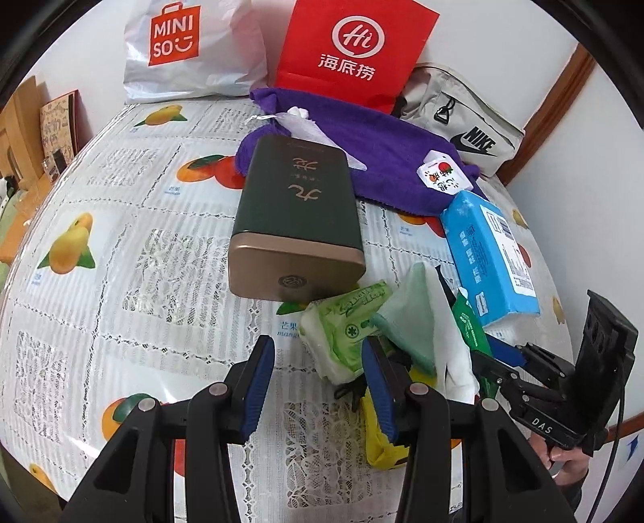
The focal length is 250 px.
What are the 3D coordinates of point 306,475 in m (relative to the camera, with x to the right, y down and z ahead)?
(-0.007, 0.125, 0.122)

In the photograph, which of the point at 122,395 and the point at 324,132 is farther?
the point at 324,132

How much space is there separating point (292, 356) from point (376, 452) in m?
0.085

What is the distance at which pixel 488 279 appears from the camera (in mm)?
205

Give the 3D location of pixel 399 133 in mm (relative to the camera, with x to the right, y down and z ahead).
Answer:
(144, -257, 364)

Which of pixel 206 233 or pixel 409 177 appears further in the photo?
pixel 409 177

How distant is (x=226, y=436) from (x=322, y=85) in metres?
0.479

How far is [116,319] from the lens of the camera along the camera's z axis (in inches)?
5.18

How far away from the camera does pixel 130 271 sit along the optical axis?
150 millimetres

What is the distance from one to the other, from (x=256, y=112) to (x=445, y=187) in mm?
301

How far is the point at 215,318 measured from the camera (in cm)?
15.8

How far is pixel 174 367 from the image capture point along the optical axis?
0.133m

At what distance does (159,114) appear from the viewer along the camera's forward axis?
250mm

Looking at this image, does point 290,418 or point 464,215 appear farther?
point 464,215

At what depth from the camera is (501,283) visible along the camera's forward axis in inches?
7.41

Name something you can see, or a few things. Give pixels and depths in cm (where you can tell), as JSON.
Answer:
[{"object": "green tissue pack", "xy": [346, 334], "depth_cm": 15.3}, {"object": "mesh pouch", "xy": [302, 127]}, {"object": "grey Nike bag", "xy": [459, 121], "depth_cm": 36.3}, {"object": "red paper bag", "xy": [354, 52]}, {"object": "Miniso bag", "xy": [189, 48]}, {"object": "small snack packet", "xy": [443, 177], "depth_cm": 30.5}]

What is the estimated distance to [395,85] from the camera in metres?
0.327

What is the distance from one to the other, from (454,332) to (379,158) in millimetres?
263
